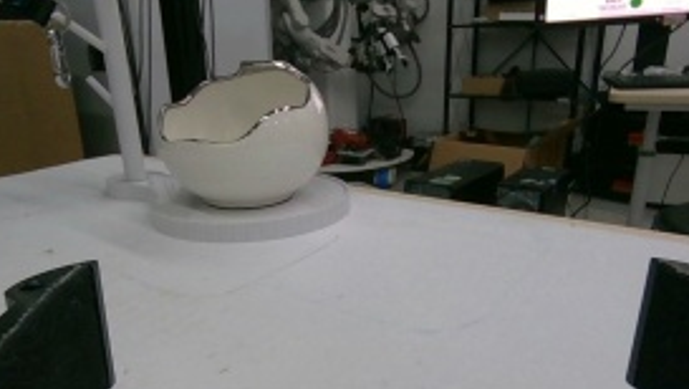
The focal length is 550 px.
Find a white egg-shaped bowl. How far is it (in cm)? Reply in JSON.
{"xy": [261, 167], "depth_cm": 39.2}
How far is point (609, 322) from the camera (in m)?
0.264
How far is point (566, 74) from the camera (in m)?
2.716
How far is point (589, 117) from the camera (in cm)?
249.8
